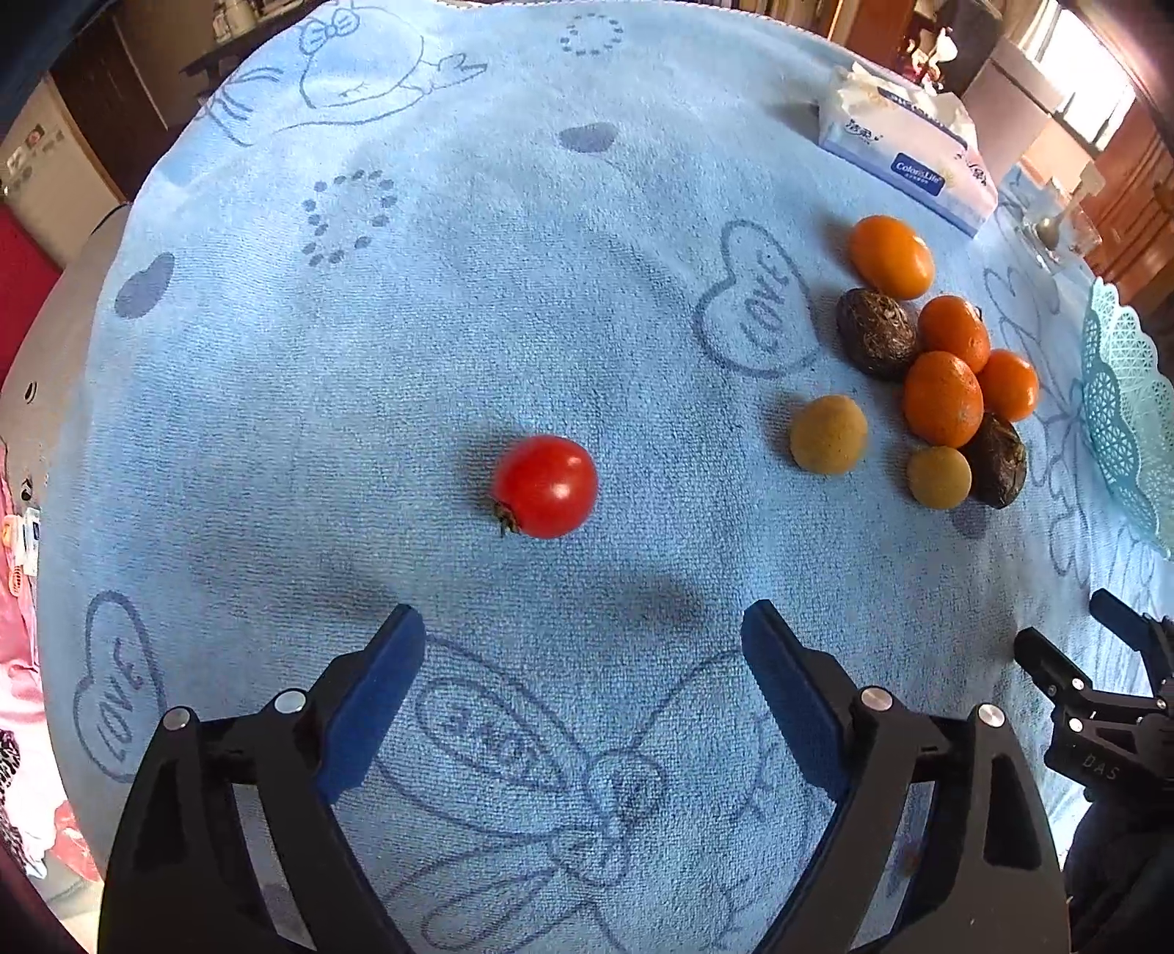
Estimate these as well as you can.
The breadth of the tomato at pixel (x=545, y=486) is about 0.030 metres.
Of the two, the tomato at pixel (x=545, y=486) and the blue towel at pixel (x=514, y=292), the one nearest the camera is the tomato.
